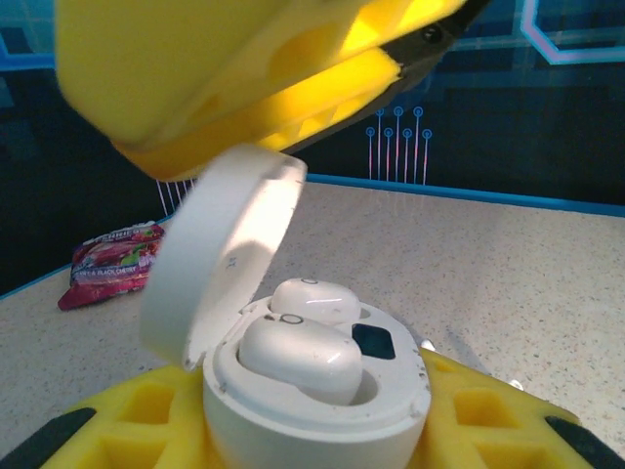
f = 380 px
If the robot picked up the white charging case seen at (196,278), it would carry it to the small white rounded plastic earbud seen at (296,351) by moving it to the right in the frame.
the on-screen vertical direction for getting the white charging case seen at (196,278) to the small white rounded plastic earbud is down
